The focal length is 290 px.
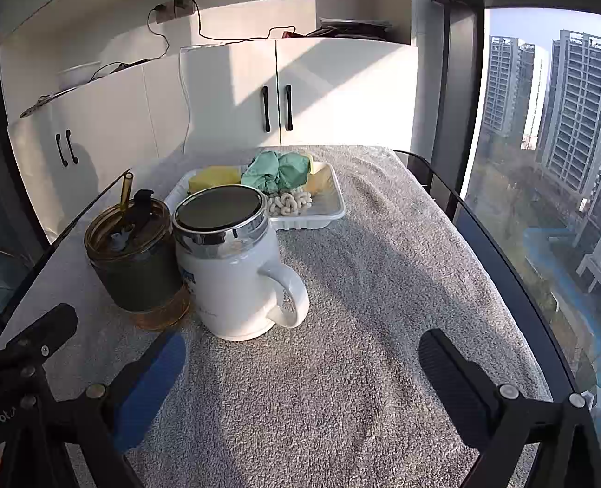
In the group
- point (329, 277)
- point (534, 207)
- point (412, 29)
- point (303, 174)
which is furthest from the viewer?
point (534, 207)

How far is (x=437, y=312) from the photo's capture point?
265mm

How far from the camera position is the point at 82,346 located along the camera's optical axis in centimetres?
23.0

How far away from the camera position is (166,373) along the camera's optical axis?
8.8cm

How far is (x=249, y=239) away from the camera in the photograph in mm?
200

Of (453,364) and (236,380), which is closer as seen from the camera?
(453,364)

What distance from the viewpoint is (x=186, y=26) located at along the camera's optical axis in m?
0.833

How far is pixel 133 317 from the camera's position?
0.804ft

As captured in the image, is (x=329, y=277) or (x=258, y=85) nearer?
(x=329, y=277)

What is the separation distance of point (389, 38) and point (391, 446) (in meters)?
1.004

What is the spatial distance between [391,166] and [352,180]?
0.123 metres

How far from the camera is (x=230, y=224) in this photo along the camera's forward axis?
19.1 cm

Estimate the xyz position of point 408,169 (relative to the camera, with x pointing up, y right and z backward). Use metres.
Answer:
(0.172, 0.246, -0.606)

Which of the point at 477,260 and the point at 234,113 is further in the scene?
the point at 234,113

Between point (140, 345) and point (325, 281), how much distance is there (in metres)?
0.209

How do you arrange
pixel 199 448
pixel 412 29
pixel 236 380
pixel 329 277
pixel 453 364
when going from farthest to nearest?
pixel 412 29, pixel 329 277, pixel 236 380, pixel 199 448, pixel 453 364

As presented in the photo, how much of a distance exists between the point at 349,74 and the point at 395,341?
68.1 cm

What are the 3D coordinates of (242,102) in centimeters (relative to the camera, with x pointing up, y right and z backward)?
(38.5, -15.7, -69.7)

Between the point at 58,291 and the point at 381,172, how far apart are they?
60.5 cm

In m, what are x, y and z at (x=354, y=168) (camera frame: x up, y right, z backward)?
(0.154, 0.109, -0.561)

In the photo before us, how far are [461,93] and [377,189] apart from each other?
444 mm

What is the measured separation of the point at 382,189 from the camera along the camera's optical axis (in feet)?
1.599

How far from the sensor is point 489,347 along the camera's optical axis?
0.734 ft
